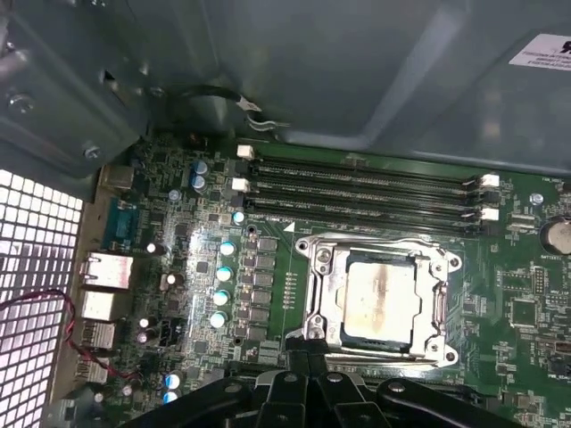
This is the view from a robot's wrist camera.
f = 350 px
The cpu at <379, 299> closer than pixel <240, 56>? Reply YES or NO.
NO
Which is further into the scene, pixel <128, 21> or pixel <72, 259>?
pixel <72, 259>
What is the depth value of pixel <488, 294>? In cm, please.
21.8 cm
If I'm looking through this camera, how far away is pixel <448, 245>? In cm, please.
22.1 cm
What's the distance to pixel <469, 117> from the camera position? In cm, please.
17.2 cm
